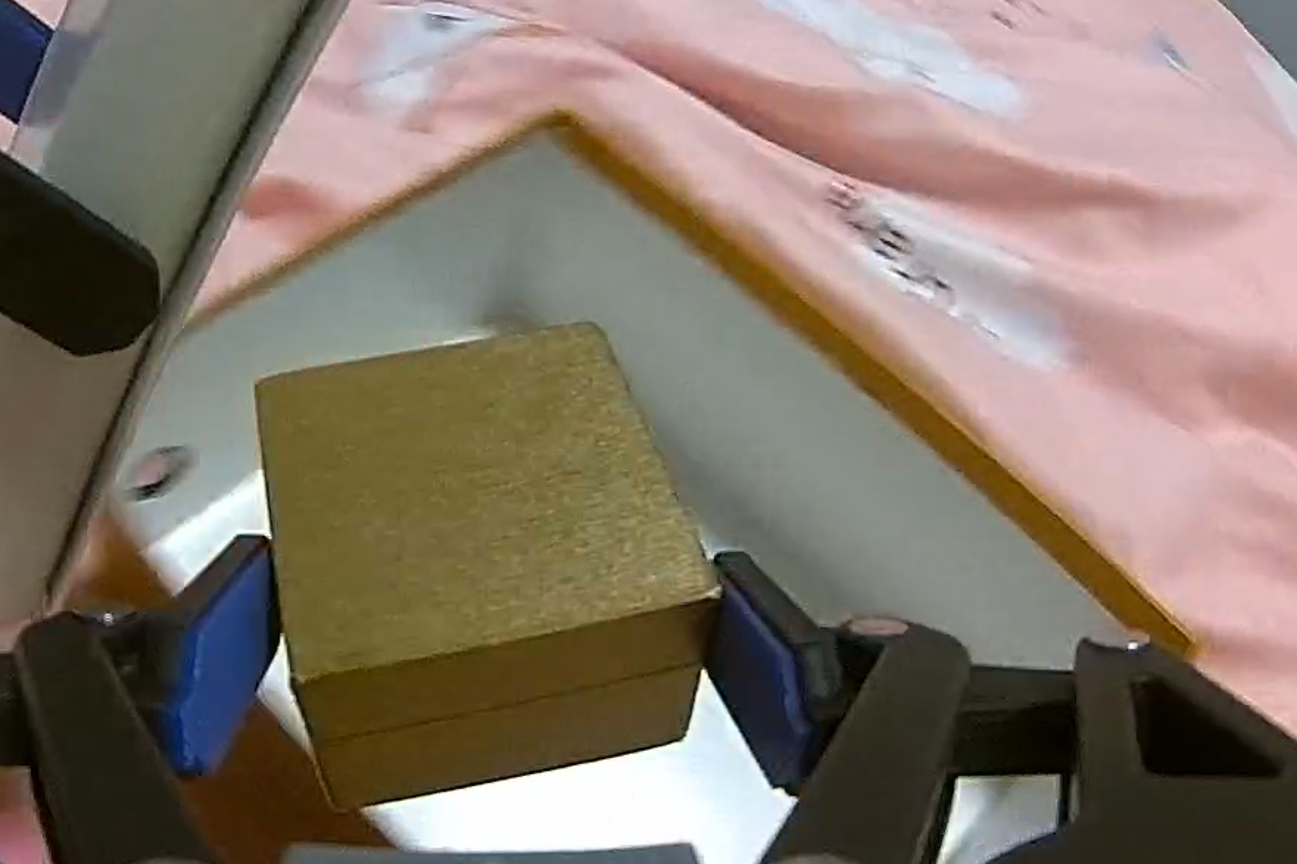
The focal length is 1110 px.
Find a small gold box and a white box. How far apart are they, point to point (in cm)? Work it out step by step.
Small gold box: at (470, 493), depth ≈ 14.2 cm
White box: at (162, 197), depth ≈ 14.5 cm
Offset across the image ≈ 5.7 cm
Depth offset = 14.5 - 14.2 = 0.3 cm
Distance = √(offset across the image² + depth offset²) = √(5.7² + 0.3²) = 5.7 cm
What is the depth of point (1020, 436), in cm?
43.5
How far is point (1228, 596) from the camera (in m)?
0.416
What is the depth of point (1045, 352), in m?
0.506
